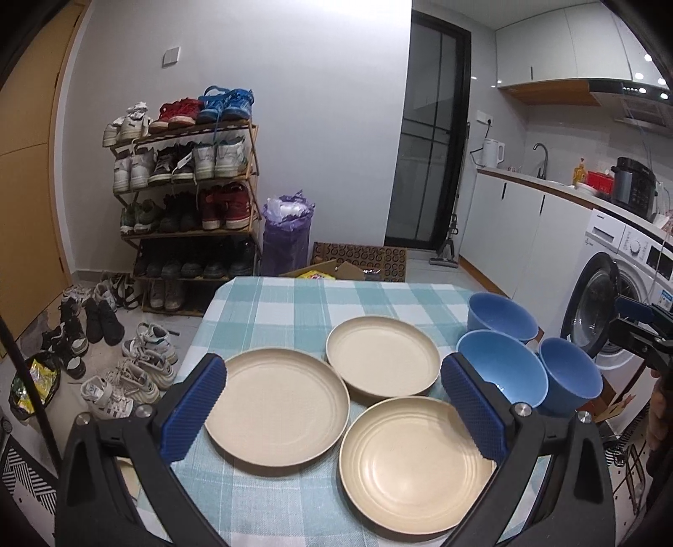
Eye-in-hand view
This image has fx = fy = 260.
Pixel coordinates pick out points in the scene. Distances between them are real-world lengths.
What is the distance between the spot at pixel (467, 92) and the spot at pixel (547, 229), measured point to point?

126.8 cm.

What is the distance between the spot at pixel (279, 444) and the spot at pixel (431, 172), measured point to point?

205.1 cm.

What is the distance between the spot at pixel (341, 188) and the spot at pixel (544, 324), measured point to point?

138.5 cm.

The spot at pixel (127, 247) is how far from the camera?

118.3 cm.

